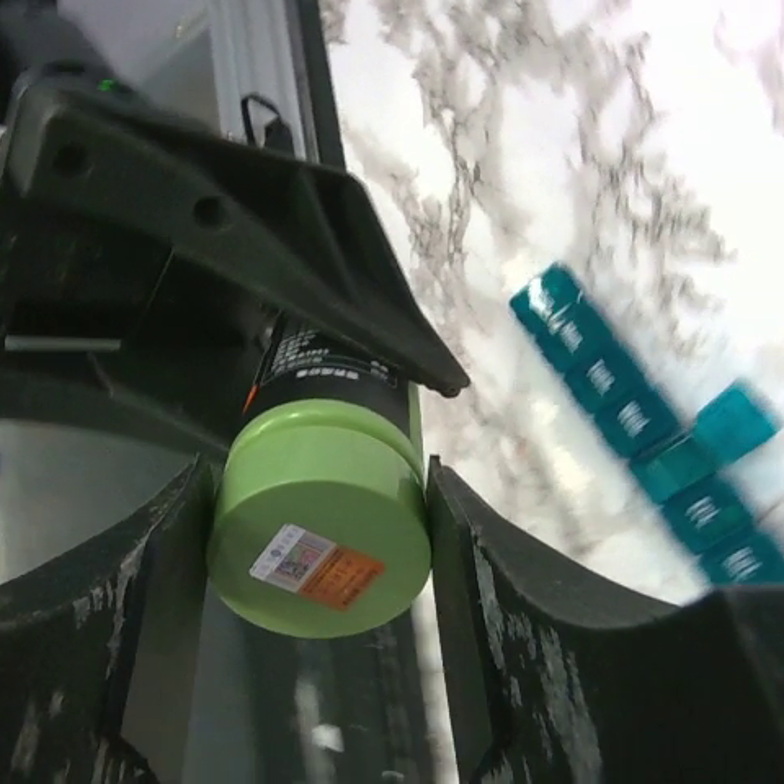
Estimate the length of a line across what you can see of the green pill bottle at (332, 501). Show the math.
Physical size ≈ 7.0 cm
Endpoints: (288, 634), (379, 363)
Apparent size = √((379 - 288)² + (634 - 363)²) = 286 px
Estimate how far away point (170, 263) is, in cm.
19.2
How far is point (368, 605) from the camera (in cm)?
14.4
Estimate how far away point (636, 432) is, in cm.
33.4
